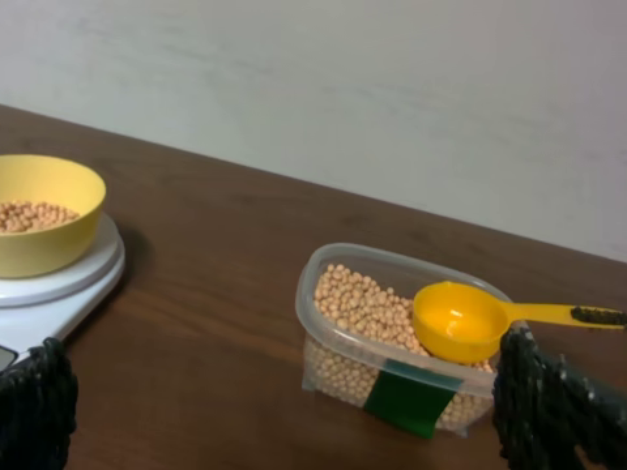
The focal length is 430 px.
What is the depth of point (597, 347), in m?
0.388
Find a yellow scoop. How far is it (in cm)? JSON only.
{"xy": [465, 319], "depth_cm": 31.2}
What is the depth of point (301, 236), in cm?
48.3
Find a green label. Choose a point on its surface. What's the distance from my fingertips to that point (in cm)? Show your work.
Where the fingertips would meet: at (276, 388), depth ≈ 9.5 cm
Green label: at (406, 402), depth ≈ 27.0 cm
Forward = object depth - fingertip depth = 27.0 - 9.5 = 17.5 cm
Right of the fingertips ≈ 8.3 cm
Down from the fingertips ≈ 7.4 cm
Distance = √(forward² + right² + down²) = √(17.5² + 8.3² + 7.4²) = 20.7 cm
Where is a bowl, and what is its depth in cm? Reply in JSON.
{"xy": [0, 178], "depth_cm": 33.6}
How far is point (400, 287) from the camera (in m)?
0.340
